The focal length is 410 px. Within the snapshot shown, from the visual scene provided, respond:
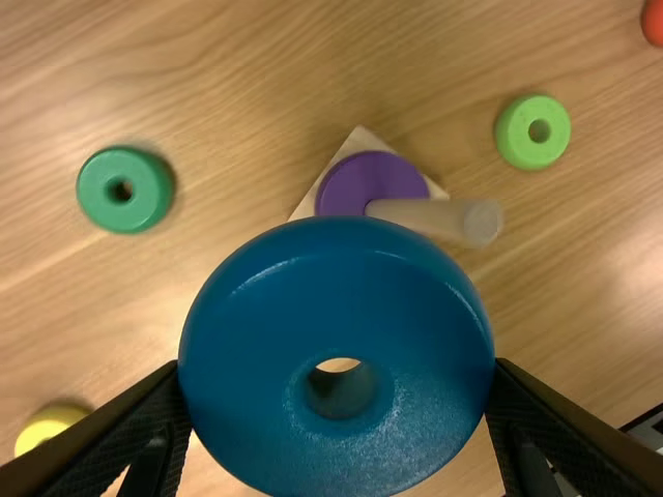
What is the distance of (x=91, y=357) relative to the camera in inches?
11.34

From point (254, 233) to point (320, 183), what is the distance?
0.065m

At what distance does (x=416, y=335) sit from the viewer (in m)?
0.077

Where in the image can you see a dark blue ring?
(337,274)

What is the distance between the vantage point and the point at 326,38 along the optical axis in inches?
11.07

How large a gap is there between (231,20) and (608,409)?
0.430 m

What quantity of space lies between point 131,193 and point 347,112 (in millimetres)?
160

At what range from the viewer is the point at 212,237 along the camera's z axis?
288 millimetres

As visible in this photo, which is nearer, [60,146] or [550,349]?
[60,146]

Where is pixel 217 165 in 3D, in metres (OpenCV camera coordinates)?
(-0.082, -0.057, 0.283)

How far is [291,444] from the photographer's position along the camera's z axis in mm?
83

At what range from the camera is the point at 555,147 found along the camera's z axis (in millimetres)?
291

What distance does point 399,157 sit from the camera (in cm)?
25.8

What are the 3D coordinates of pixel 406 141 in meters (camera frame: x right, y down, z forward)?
(0.052, -0.077, 0.297)

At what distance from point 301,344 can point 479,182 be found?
0.876 ft

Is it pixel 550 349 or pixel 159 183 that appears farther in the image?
pixel 550 349

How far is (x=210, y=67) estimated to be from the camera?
0.274m

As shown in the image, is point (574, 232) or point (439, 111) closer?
point (439, 111)
